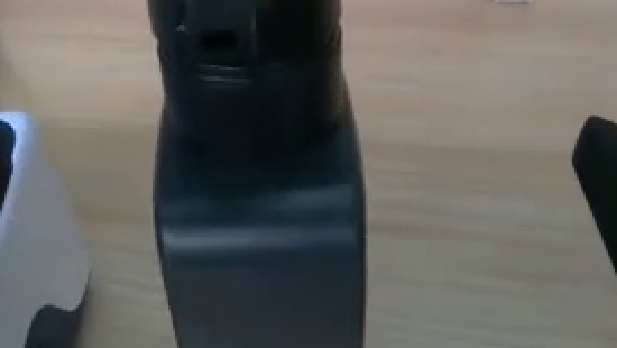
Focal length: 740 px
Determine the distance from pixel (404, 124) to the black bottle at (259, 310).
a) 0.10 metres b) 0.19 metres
b) 0.19 metres
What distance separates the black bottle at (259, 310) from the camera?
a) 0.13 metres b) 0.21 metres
a) 0.13 metres
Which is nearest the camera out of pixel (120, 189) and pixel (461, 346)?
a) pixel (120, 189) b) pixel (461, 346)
b) pixel (461, 346)
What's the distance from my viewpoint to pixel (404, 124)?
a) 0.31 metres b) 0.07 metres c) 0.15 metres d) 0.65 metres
a) 0.31 metres
